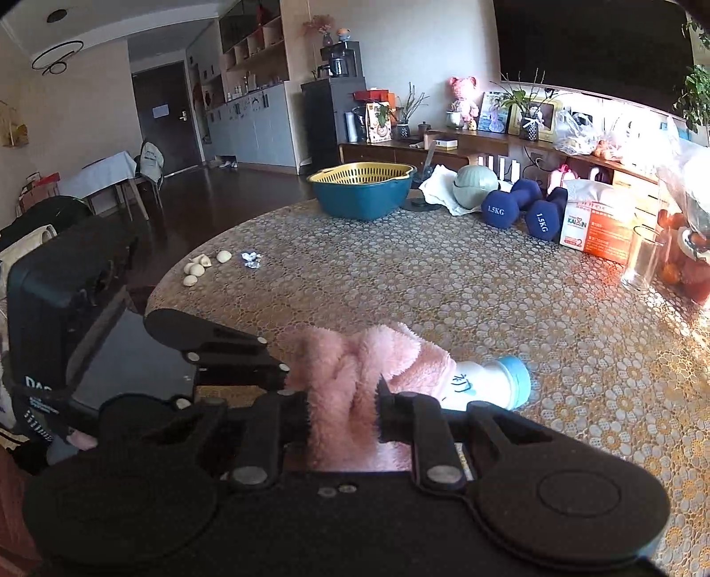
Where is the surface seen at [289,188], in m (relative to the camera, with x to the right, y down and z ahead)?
(-0.516, -1.001, 2.759)

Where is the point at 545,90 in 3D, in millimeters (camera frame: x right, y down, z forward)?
(1124, -1206, 1338)

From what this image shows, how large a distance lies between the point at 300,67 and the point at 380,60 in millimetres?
888

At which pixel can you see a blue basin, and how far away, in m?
(362, 195), 0.521 m

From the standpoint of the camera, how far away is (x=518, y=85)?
1.439m

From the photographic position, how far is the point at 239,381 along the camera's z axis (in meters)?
0.197

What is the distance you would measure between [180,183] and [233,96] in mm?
1400

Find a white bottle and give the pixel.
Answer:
[488,384]

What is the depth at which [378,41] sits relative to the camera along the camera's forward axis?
2.016 m

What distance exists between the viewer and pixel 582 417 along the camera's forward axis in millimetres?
203

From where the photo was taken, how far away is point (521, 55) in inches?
50.84

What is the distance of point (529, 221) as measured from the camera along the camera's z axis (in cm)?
45.9

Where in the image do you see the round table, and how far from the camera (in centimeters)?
[444, 275], 39.8 centimeters

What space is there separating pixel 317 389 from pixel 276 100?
3.460 meters

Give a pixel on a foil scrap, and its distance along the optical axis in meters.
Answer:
[251, 259], 0.488 meters

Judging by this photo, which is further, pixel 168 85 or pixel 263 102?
pixel 168 85

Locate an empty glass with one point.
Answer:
[641,257]

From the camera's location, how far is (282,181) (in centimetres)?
302.2

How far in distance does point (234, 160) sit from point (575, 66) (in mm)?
4203

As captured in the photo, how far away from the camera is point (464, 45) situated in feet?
5.146

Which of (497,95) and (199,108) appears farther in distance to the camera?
(199,108)

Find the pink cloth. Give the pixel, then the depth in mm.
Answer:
[355, 369], 117 mm

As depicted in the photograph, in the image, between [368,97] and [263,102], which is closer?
[368,97]
